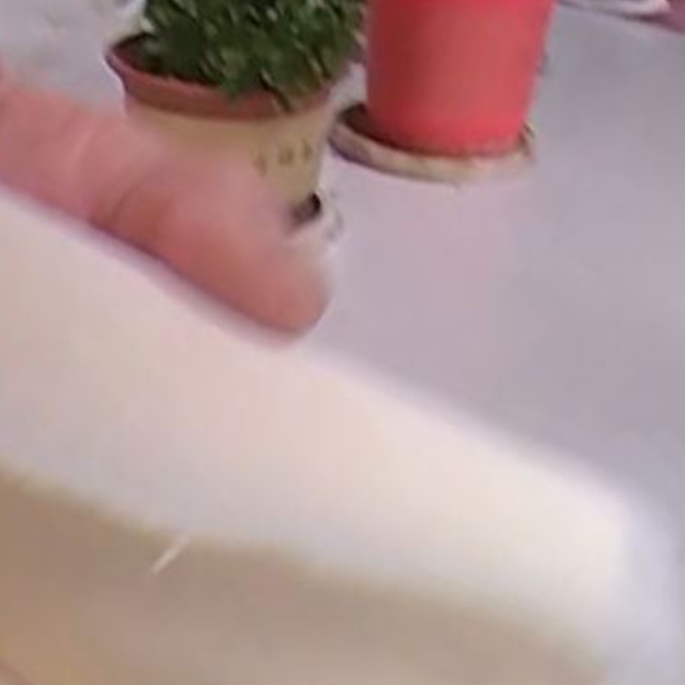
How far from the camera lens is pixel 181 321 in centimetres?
17.3

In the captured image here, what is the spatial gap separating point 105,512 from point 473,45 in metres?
1.36

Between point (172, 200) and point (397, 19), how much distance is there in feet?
4.35

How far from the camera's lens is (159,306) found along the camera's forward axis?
17.3cm

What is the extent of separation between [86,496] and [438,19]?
134.9 cm

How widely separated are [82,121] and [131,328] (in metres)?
0.06

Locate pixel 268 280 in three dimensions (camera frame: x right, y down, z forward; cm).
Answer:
(-1.0, -0.9, 17.5)

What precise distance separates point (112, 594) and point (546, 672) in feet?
0.18

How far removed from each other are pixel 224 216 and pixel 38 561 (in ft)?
0.19

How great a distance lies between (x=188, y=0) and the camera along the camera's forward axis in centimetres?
112.5

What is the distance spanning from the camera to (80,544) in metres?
0.15

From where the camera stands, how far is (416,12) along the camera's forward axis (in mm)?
1444

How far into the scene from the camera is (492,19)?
4.710ft

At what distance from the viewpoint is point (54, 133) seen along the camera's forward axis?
0.21 metres

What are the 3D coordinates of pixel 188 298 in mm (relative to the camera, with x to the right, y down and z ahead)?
(-21, -6, 175)

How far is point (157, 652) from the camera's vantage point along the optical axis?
0.16 metres

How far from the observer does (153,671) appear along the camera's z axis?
0.527ft

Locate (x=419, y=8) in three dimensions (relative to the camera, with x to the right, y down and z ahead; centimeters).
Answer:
(8.9, -38.4, 143.9)
